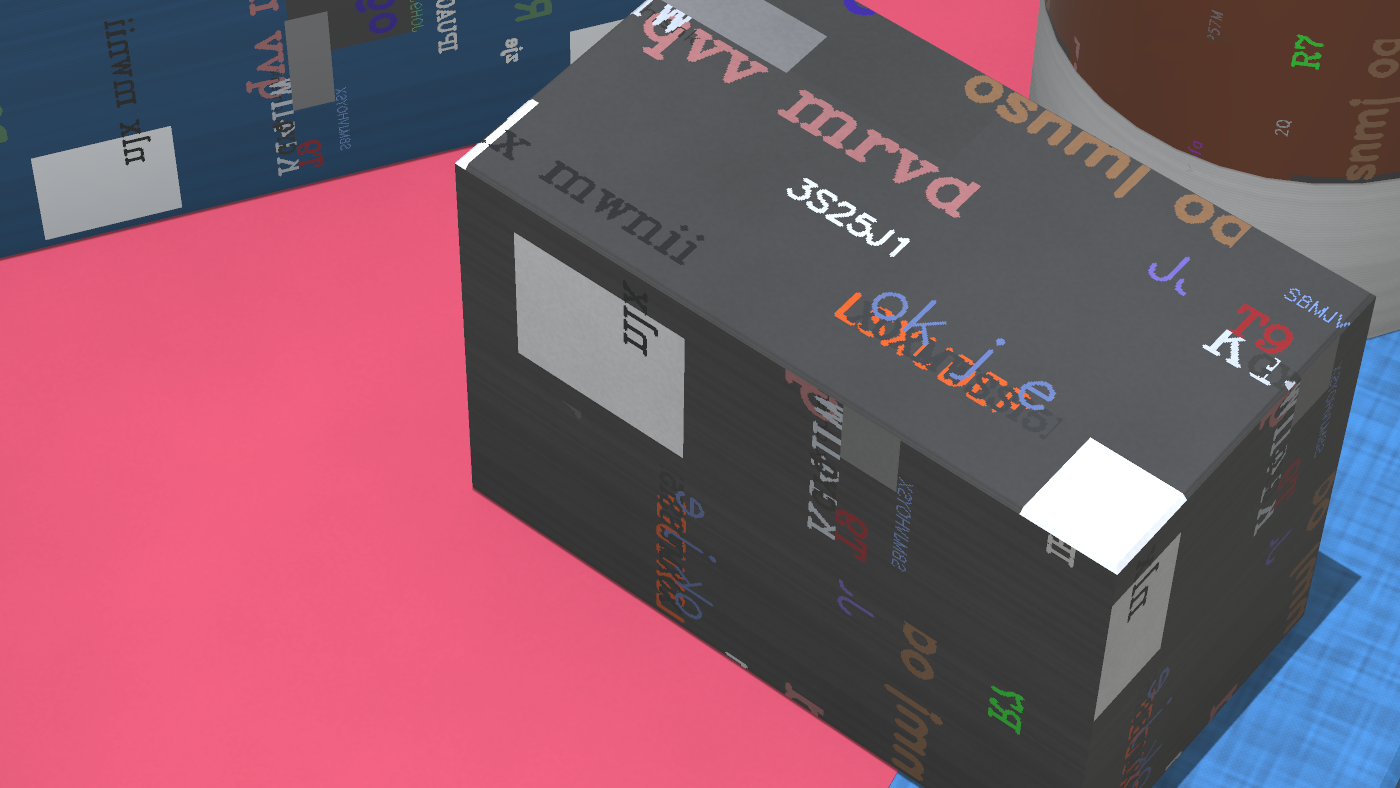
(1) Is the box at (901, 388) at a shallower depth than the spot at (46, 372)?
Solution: Yes
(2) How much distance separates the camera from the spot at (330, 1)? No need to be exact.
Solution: The spot at (330, 1) sits about 63 centimeters away.
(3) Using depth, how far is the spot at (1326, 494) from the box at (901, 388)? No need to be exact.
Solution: About 8 centimeters apart.
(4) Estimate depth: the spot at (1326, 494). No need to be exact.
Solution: Close to 58 centimeters.
